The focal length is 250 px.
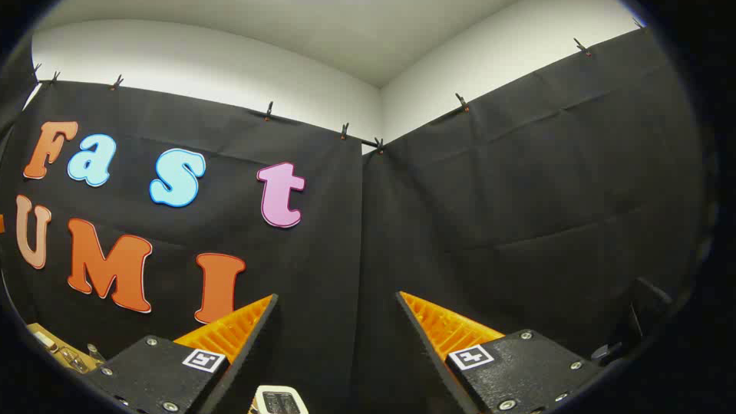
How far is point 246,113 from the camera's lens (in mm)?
901

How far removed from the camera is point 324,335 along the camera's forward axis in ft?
2.548

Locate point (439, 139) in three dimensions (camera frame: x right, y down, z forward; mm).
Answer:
(309, -314, 977)

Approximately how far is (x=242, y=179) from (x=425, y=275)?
2.421 feet

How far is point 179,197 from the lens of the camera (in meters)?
0.622

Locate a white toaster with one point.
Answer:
(282, 409)

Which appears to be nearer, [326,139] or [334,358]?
[334,358]

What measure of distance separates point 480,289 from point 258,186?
0.822 m

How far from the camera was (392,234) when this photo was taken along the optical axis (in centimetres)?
98.4

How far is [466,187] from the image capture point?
0.787 m

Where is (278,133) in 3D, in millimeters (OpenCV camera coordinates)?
(-380, -358, 968)

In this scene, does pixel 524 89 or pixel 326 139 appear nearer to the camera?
pixel 524 89

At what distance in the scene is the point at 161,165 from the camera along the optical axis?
60.2 centimetres

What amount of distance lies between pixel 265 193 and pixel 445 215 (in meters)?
0.641

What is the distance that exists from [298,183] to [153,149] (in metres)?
0.591

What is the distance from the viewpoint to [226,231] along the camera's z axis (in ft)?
2.293

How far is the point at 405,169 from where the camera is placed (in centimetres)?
109.1

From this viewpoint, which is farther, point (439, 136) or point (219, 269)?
point (439, 136)
